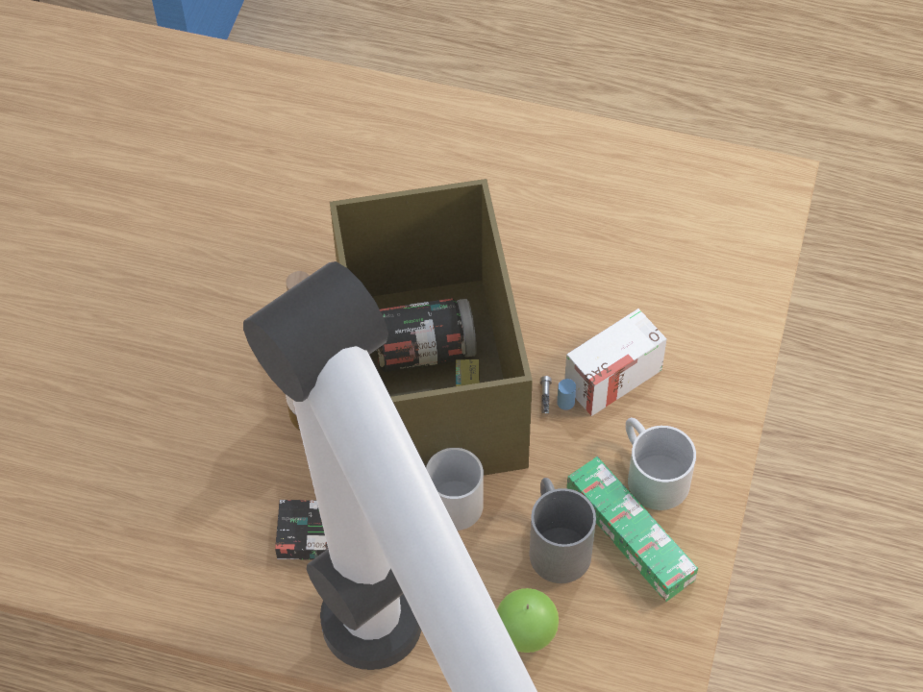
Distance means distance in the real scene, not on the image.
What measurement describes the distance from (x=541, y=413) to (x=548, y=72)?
1653mm

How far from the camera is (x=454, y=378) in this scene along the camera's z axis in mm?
2465

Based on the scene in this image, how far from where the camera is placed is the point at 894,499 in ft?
11.185

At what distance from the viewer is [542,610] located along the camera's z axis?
87.47 inches

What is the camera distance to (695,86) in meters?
3.918

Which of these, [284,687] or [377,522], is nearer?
[377,522]

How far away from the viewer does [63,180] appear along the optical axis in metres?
2.645

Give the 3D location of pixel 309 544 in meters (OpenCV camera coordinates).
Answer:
(-0.187, 0.244, 2.312)

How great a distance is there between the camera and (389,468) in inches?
67.86

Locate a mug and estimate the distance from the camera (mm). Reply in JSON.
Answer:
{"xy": [660, 465], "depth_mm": 2393}

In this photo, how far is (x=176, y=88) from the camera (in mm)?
2730

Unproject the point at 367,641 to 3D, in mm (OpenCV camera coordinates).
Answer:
(-112, 352, 2237)

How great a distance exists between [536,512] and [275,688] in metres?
1.115

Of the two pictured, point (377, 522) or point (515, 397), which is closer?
point (377, 522)

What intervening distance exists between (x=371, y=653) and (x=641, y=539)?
0.358 meters

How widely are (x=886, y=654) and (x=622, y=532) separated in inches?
44.49

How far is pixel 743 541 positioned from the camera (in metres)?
3.368

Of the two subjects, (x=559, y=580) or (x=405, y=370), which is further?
(x=405, y=370)
